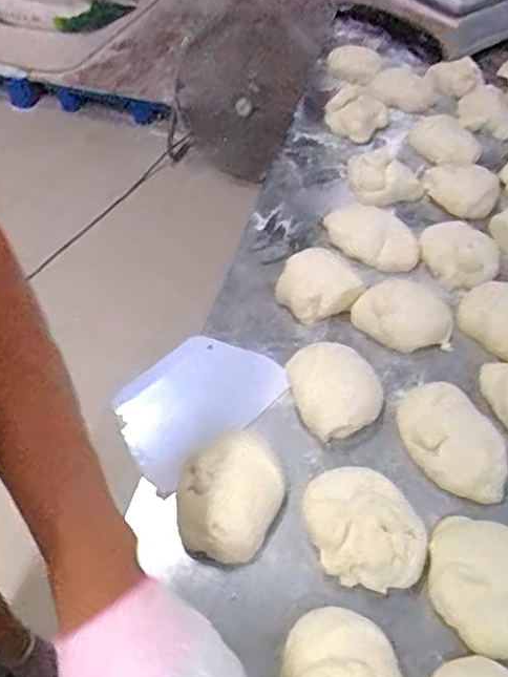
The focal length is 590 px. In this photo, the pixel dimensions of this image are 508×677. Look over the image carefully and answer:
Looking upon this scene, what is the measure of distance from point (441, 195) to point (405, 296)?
0.285 metres

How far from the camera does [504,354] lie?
72.8cm

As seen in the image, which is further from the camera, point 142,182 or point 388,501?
point 142,182

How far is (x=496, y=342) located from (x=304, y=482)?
321mm

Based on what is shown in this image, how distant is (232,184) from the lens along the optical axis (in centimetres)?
229.6

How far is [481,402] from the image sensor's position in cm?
64.9

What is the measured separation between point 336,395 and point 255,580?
0.208m

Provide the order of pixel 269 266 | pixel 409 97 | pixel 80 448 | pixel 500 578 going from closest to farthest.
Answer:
1. pixel 80 448
2. pixel 500 578
3. pixel 269 266
4. pixel 409 97

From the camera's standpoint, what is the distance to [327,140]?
99.9 centimetres

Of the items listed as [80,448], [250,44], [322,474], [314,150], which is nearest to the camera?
[80,448]

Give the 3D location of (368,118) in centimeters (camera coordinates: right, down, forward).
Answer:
(20.1, -38.5, 104.8)

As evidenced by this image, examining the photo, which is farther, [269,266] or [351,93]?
[351,93]

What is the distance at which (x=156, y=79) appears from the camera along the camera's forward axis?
2601 millimetres

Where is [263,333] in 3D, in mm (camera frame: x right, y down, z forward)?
(12, -6, 705)

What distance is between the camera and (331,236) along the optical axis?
2.737ft

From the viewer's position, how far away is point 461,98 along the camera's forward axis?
105.1cm

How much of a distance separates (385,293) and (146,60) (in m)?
2.367

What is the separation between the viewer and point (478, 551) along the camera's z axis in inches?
19.53

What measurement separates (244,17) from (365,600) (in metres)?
2.493

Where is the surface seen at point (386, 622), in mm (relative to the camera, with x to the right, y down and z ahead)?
(111, 239, 492)

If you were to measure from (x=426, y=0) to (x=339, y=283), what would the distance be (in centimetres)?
79.6

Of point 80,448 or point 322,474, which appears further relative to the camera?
point 322,474

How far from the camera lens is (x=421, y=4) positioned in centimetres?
122.2
